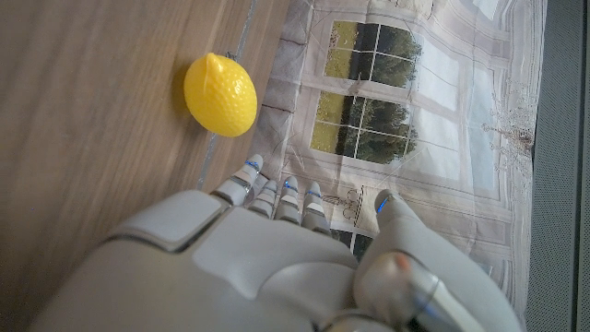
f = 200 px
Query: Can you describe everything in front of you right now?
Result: My grey robotic hand reaches in from the bottom of the view, with its fingers and thumb pointing away from the camera. A yellow lemon, which looks like a plastic one, sits on a brown wood-grain surface to the left. Beside it is a creased sheet printed with white-framed windows and greenery, and there is a dark grey strip along the right edge.
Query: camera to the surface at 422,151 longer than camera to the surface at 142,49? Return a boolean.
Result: True
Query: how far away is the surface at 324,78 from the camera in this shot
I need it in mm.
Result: It's 552 mm away.
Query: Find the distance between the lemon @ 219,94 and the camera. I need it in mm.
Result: Approximately 156 mm.
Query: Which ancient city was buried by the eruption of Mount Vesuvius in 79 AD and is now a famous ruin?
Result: That was Pompeii, in what is now Italy.
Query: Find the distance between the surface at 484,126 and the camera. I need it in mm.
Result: It's about 589 mm away.
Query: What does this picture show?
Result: It shows my grey robotic hand near a yellow lemon on a wood-grain surface, next to a wrinkled sheet printed with windows.
